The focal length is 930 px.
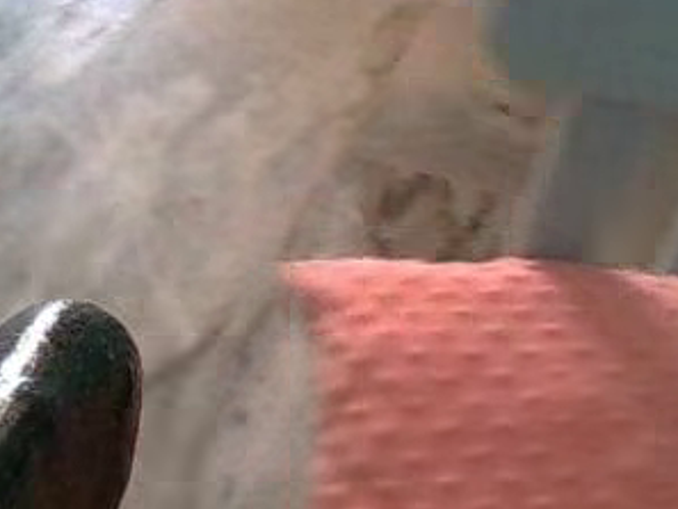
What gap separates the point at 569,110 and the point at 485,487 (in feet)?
0.648

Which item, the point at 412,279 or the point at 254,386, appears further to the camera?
the point at 254,386

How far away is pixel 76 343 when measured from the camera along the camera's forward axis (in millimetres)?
91

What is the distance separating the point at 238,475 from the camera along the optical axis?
32.09 inches

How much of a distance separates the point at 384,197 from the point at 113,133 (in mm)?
309

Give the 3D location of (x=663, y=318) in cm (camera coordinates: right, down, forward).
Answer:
(17.8, 3.5, 49.6)

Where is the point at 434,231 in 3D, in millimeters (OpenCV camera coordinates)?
(105, -25, 1006)

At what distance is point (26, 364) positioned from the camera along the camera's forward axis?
0.084 m

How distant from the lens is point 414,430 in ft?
1.469

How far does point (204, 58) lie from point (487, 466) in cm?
80.0

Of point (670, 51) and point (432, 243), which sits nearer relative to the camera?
point (670, 51)

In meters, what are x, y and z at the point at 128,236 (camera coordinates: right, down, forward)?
(-0.214, -0.019, 0.949)

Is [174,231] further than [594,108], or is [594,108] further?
[174,231]

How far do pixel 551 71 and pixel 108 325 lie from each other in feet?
1.274

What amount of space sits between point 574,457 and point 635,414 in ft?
0.135

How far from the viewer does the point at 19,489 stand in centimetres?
7.0

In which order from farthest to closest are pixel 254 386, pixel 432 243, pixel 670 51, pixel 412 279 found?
pixel 432 243
pixel 254 386
pixel 412 279
pixel 670 51

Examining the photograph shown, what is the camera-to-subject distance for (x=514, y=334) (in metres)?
0.482

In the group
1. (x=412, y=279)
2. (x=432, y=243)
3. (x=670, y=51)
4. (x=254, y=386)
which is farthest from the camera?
(x=432, y=243)

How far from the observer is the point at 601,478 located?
43.1 centimetres

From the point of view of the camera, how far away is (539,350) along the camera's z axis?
1.557 ft

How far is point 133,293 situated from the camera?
2.988 ft

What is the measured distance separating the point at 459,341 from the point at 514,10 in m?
0.167
